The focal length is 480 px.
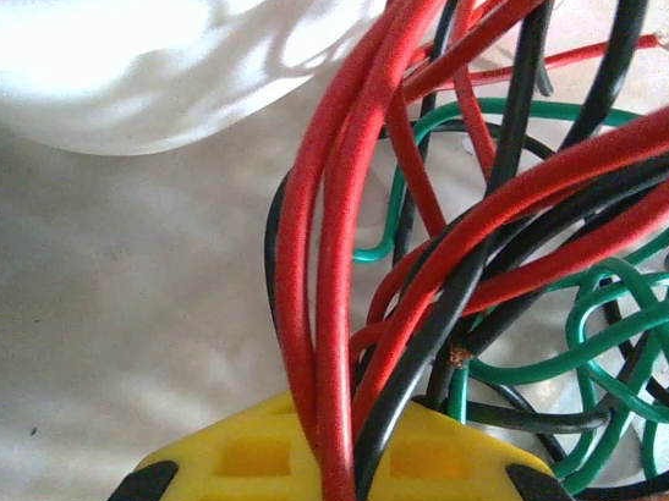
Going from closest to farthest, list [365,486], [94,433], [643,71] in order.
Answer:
[365,486] → [94,433] → [643,71]

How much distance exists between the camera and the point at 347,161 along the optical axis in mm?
52

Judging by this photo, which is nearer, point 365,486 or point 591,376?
point 365,486

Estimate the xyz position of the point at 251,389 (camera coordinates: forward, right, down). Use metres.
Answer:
(0.104, -0.018, 0.030)

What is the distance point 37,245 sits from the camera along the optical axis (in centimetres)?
10.1

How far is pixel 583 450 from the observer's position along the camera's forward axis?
105 mm

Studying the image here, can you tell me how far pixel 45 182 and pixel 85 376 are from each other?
0.139ft

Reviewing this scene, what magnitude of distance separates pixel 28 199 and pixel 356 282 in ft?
0.24

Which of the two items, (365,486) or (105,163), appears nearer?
(365,486)

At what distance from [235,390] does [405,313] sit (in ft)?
0.18

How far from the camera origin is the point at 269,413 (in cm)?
7.9

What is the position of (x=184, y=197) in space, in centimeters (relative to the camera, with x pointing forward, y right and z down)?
(10.8, -3.4, -1.2)

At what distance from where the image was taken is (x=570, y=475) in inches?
4.14

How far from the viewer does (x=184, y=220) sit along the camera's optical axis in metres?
0.11

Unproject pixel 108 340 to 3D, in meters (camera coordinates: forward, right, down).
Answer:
(0.101, -0.047, 0.019)

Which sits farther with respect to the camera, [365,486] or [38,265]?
[38,265]

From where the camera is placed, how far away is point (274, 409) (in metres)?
0.08

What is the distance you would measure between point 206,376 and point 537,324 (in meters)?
0.08

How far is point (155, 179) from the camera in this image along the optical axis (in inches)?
4.22

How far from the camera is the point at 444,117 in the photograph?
0.11 metres

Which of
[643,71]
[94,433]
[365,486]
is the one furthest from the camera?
[643,71]

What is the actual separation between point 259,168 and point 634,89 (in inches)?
4.22
